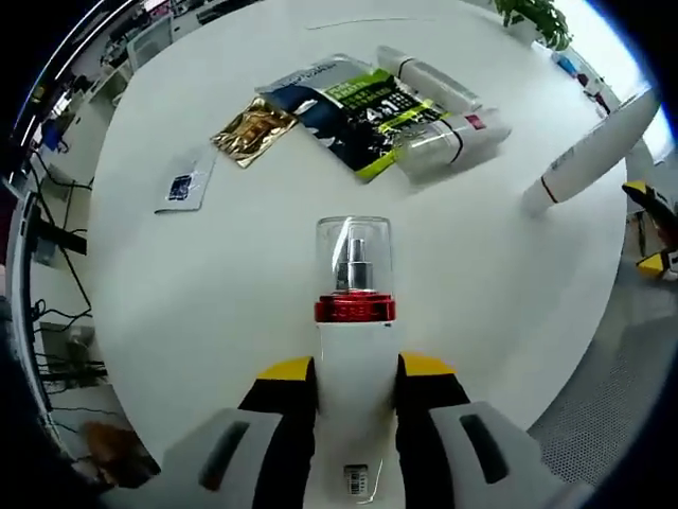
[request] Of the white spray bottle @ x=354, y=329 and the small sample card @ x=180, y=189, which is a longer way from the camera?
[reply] The small sample card.
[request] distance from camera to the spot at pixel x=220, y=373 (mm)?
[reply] 122 mm.
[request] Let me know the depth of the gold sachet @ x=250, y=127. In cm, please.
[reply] 16.4 cm.
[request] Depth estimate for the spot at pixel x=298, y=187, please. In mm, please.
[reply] 151 mm.
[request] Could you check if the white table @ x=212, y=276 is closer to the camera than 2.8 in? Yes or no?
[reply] No.
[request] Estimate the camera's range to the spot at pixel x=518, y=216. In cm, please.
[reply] 14.3 cm.
